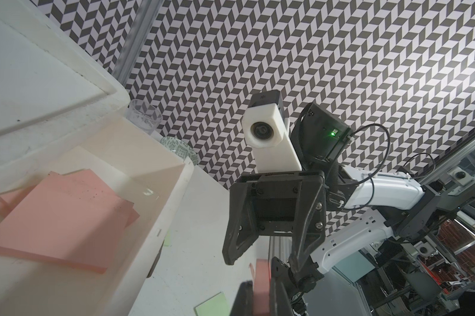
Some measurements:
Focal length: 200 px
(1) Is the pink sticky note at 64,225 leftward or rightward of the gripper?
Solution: Relative to the gripper, the pink sticky note at 64,225 is on the left.
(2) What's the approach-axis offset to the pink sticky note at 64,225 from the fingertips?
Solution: Ignoring sideways offset, the pink sticky note at 64,225 is ahead of the fingertips along the tool axis by 77 millimeters.
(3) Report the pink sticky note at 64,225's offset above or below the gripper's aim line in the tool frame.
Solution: In gripper coordinates, the vertical correction needed to align with the pink sticky note at 64,225 is 30 millimeters down.
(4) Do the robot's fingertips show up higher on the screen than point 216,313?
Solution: Yes.
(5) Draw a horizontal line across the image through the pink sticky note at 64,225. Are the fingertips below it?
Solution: Yes.
